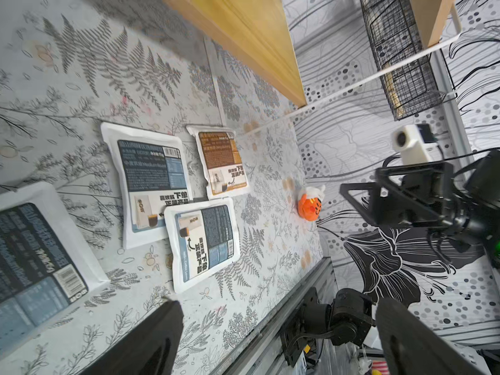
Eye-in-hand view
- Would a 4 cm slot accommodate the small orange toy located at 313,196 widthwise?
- No
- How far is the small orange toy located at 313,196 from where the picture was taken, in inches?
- The depth is 23.4 in.
